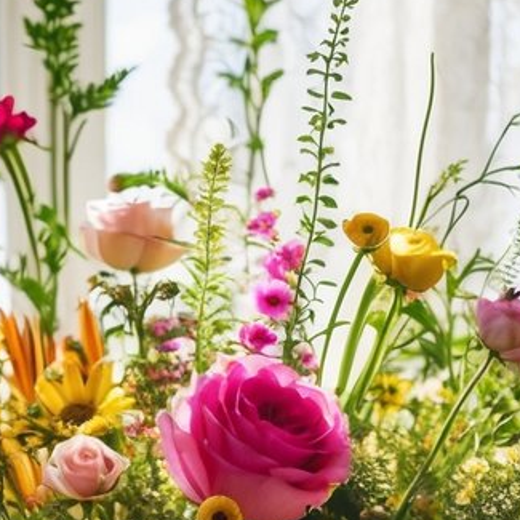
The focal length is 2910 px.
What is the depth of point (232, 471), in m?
1.415
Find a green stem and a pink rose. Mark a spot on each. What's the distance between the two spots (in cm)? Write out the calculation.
Green stem: at (428, 463), depth ≈ 154.7 cm
Pink rose: at (256, 440), depth ≈ 141.3 cm
Offset across the image ≈ 9.5 cm
Depth offset = 154.7 - 141.3 = 13.4 cm
Straight-line distance = √(offset across the image² + depth offset²) = √(9.5² + 13.4²) = 16.4 cm
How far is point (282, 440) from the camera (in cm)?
141.3
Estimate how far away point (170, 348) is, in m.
1.598
